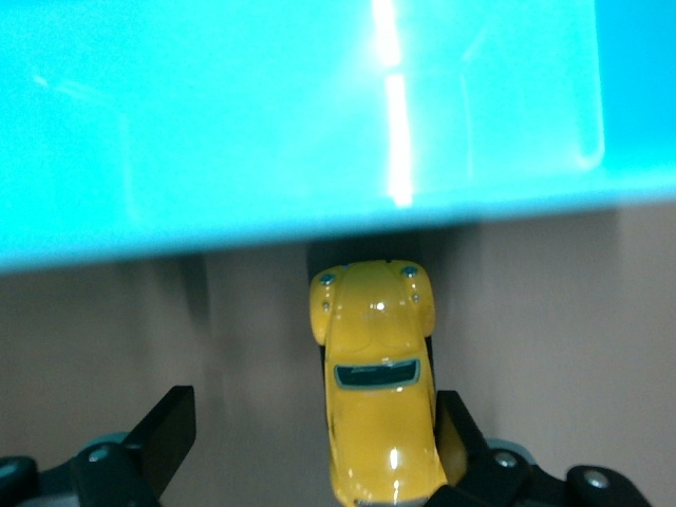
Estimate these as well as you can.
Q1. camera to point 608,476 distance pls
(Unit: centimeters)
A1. 9.5 centimeters.

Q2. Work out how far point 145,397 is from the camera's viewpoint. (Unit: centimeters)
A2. 18.2 centimeters.

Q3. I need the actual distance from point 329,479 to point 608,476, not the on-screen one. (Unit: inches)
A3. 4.7 inches.

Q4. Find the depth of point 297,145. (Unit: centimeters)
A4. 16.7 centimeters.

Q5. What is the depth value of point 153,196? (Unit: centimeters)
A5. 17.2 centimeters.

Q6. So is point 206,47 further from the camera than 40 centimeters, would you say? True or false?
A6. False.

